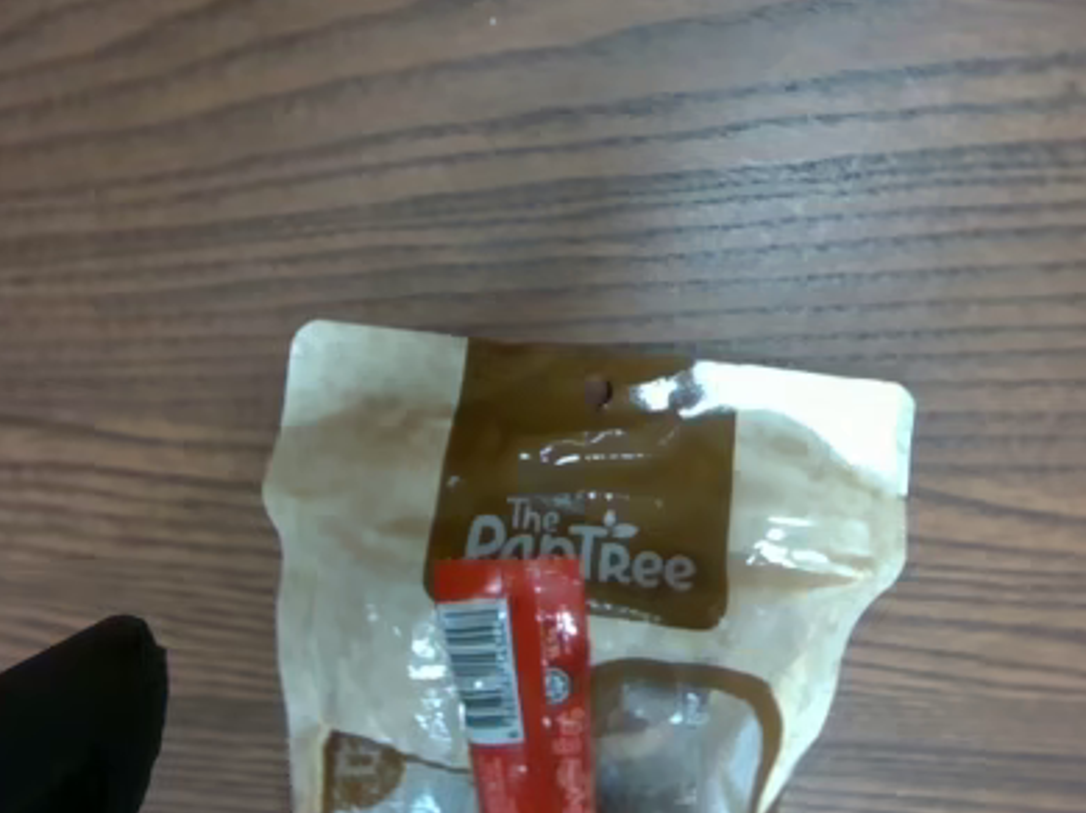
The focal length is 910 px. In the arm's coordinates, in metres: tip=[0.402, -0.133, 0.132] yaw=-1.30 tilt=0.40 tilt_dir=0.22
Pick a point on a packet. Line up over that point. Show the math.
Packet: pixel (694, 474)
Going straight down, the gripper lands at: (617, 458)
Offset right in the image ≈ 0.020 m
Offset up in the image ≈ -0.004 m
Image right, in the arm's axes = (cos(yaw), sin(yaw)) = (cos(-1.30), sin(-1.30)) = (0.267, -0.964)
Image up, in the arm's axes = (-sin(yaw), cos(yaw)) = (0.964, 0.267)
Move = offset right × image right + offset up × image up = 0.020 × (0.267, -0.964) + (-0.004) × (0.964, 0.267) = (0.001, -0.020) m
New position = tip + move = (0.402, -0.133) + (0.001, -0.020) = (0.403, -0.153) m
Distance to move = √(0.001² + (-0.020)²) = 0.02002 m
Lined up to begin with (within 0.02 m)? 0.02002 ≥ 0.02, so no
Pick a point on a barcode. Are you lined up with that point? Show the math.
Barcode: pixel (477, 627)
Going straight down, the gripper lands at: (617, 458)
Offset right in the image ≈ -0.031 m
Offset up in the image ≈ -0.035 m
Image right, in the arm's axes = (cos(yaw), sin(yaw)) = (cos(-1.30), sin(-1.30)) = (0.267, -0.964)
Image up, in the arm's axes = (-sin(yaw), cos(yaw)) = (0.964, 0.267)
Move = offset right × image right + offset up × image up = -0.031 × (0.267, -0.964) + (-0.035) × (0.964, 0.267) = (-0.042, 0.021) m
New position = tip + move = (0.402, -0.133) + (-0.042, 0.021) = (0.360, -0.112) m
Distance to move = √((-0.042)² + 0.021²) = 0.047 m
Lined up (within 0.02 m)? 0.047 ≥ 0.02, so no
